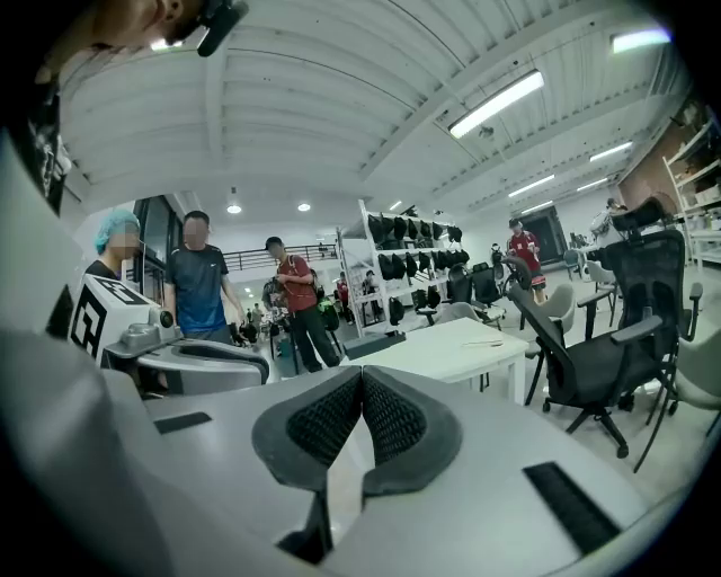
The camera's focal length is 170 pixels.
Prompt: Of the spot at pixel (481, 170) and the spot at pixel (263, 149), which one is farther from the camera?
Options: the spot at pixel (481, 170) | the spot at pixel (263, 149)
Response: the spot at pixel (481, 170)

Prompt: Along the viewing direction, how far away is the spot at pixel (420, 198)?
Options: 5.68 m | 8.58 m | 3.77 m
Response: 3.77 m

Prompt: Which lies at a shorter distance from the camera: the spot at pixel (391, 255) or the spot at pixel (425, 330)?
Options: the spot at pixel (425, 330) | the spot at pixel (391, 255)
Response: the spot at pixel (425, 330)

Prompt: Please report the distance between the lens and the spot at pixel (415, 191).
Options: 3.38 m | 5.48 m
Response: 3.38 m

